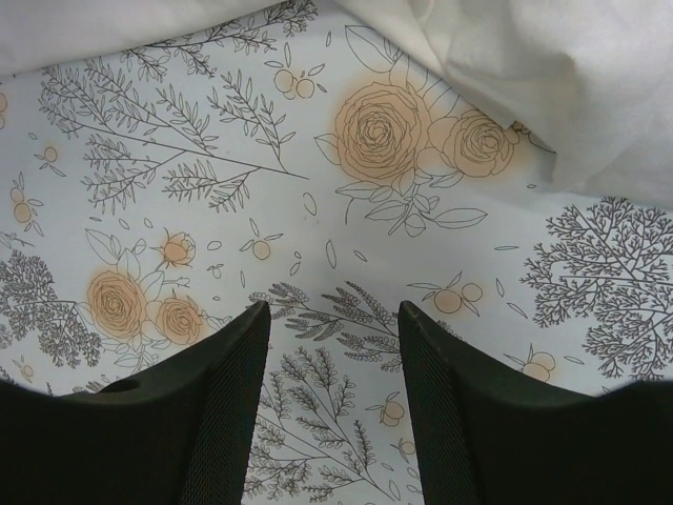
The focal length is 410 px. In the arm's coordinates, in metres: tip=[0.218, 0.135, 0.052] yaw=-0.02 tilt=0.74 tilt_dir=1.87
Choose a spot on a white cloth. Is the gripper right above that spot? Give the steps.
White cloth: pixel (575, 68)
Going straight down, the gripper lands at: (359, 284)
Gap right in the picture ≈ 0.066 m
Gap up in the picture ≈ 0.070 m
Picture right, in the arm's axes = (cos(yaw), sin(yaw)) = (cos(-0.02), sin(-0.02)) = (1.000, -0.020)
Picture up, in the arm's axes = (-sin(yaw), cos(yaw)) = (0.020, 1.000)
Move = gap right × picture right + gap up × picture up = 0.066 × (1.000, -0.020) + 0.070 × (0.020, 1.000) = (0.067, 0.069) m
Goal = tip + move = (0.218, 0.135) + (0.067, 0.069) = (0.285, 0.204) m
Length of the move = √(0.067² + 0.069²) = 0.096 m
Lined up (within 0.02 m)? 0.096 ≥ 0.02, so no
